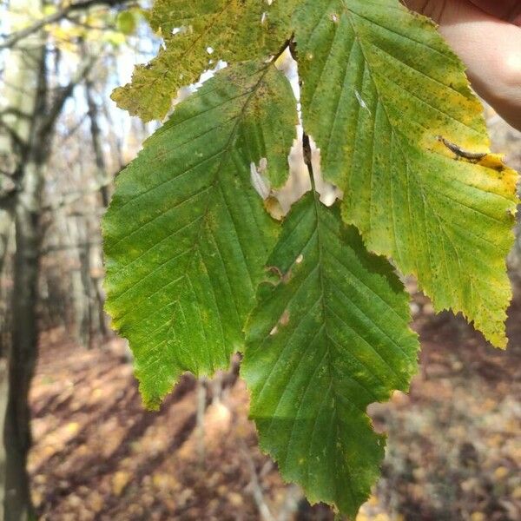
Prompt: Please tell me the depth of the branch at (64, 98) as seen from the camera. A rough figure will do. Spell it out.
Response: four hundred fifty-three centimetres

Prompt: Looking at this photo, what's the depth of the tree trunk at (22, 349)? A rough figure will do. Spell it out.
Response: four hundred seventy centimetres

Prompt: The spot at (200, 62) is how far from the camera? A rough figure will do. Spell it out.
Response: one hundred fifty-two centimetres

